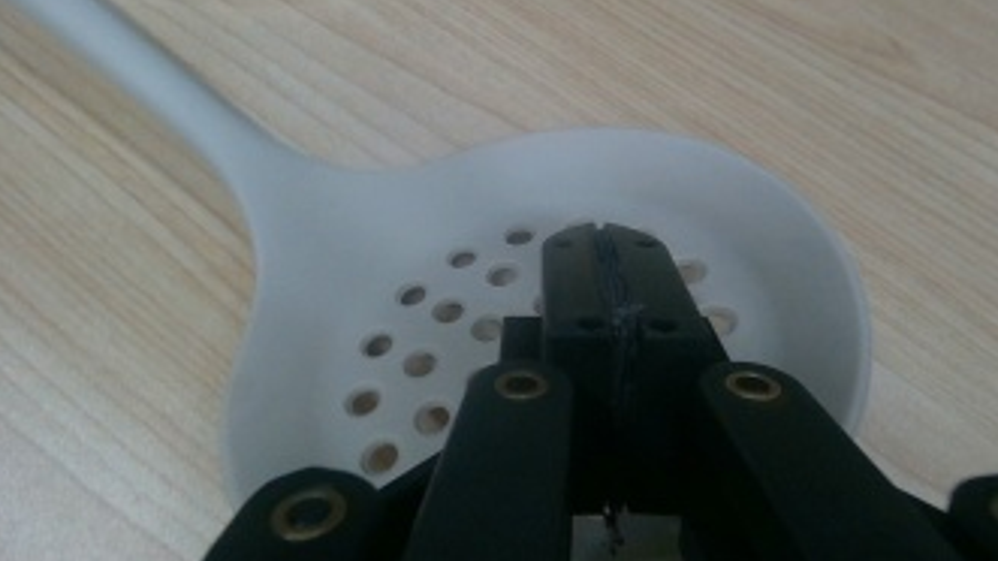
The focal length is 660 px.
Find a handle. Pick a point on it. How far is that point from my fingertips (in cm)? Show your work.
Where the fingertips would meet: pixel (584, 291), depth ≈ 11.2 cm
Handle: pixel (230, 137), depth ≈ 15.3 cm
Forward = object depth - fingertip depth = 15.3 - 11.2 = 4.1 cm
Right of the fingertips ≈ -7.9 cm
Down from the fingertips ≈ -3.3 cm
Total distance = √(forward² + right² + down²) = √(4.1² + (-7.9)² + (-3.3)²) = 9.5 cm
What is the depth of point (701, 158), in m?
0.154
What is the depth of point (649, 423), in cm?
8.0
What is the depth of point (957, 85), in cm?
18.9
